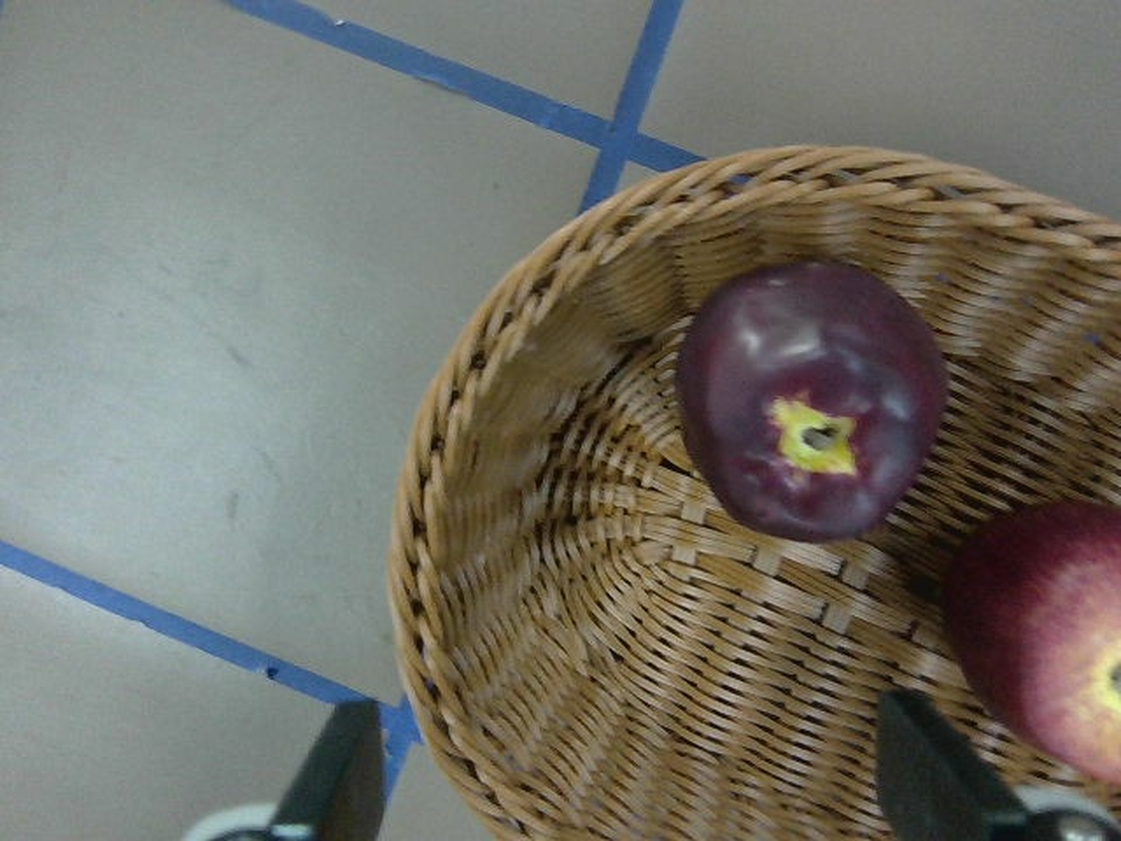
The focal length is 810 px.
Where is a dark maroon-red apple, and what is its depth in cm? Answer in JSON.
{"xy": [811, 372], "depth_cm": 20.7}
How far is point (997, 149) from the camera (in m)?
0.273
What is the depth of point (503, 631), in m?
0.275
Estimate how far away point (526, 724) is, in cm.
26.9
